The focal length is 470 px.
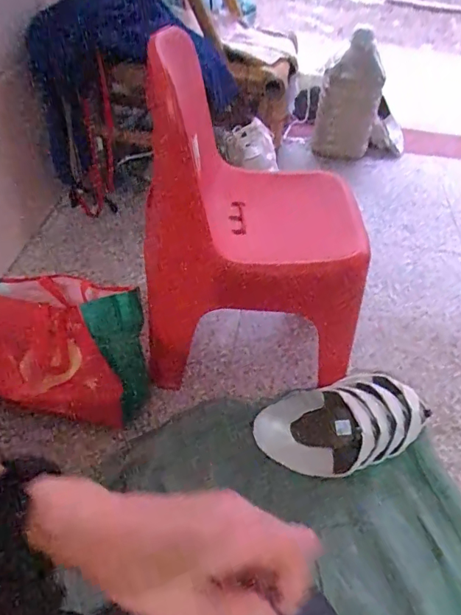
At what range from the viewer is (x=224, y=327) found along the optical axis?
1.09 m

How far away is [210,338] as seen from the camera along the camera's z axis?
106.2cm

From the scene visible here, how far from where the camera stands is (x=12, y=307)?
0.96 m

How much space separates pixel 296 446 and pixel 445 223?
1.03 metres

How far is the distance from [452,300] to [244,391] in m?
0.65

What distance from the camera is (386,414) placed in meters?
0.84

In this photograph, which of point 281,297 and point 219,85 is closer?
point 281,297

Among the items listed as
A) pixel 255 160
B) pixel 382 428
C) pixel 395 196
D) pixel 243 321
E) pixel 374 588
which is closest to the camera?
pixel 374 588

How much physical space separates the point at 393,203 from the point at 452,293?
0.46 metres

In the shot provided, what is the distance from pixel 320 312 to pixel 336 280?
7.9 cm

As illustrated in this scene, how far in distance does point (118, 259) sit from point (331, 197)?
49.5 centimetres

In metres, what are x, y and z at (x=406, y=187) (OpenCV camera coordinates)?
(0.616, -0.420, 1.661)

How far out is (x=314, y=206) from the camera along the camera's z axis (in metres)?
0.95

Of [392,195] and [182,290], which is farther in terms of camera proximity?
[392,195]

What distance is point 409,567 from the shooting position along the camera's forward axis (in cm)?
75.6

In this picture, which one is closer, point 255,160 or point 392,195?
point 255,160

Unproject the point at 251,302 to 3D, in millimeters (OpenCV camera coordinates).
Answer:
(37, -8, 825)

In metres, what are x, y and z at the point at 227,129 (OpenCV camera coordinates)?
(-0.007, -0.515, 1.370)

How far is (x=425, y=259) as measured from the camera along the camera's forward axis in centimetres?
137.0

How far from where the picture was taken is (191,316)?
0.85 m

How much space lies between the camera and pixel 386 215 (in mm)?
1547

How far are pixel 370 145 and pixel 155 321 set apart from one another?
4.615 ft

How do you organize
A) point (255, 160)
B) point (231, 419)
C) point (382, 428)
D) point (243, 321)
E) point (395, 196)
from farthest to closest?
point (395, 196) > point (255, 160) > point (243, 321) > point (231, 419) > point (382, 428)
